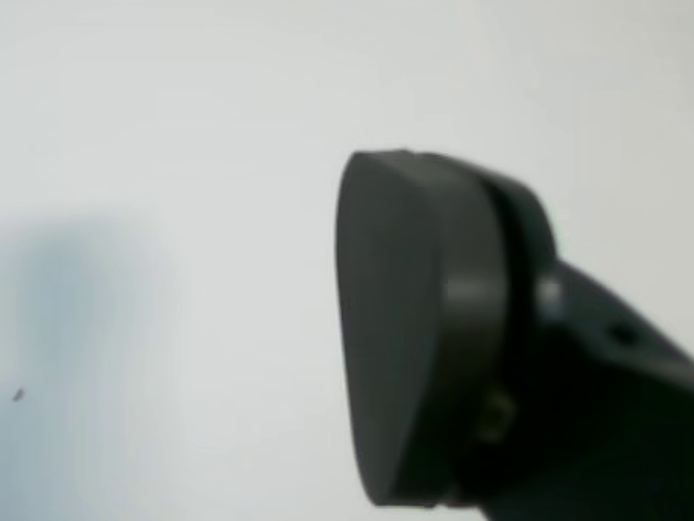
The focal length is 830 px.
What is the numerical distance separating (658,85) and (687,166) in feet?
0.06

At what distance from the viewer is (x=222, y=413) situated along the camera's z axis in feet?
0.63

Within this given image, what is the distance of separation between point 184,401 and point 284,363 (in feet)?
0.08

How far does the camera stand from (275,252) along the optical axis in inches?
7.54

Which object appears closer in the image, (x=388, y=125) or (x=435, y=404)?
(x=435, y=404)

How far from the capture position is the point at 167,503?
191mm

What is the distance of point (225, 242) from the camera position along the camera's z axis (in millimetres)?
192

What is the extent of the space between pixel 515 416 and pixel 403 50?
0.12 metres

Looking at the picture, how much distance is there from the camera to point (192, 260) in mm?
193

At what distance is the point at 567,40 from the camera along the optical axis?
190 millimetres

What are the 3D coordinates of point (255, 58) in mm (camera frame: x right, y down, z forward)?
(-22, -48, 194)

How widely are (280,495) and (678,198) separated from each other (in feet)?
0.35

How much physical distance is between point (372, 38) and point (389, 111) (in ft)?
0.06

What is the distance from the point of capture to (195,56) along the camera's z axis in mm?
195

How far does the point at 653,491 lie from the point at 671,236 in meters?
0.12

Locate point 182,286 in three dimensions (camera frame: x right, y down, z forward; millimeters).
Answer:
(-39, 6, 193)

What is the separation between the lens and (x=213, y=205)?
0.634 ft

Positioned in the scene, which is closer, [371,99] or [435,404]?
[435,404]

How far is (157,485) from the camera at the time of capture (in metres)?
0.19

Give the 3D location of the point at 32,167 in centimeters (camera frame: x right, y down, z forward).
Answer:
(-7.9, -2.3, 19.7)

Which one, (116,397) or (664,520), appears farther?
(116,397)
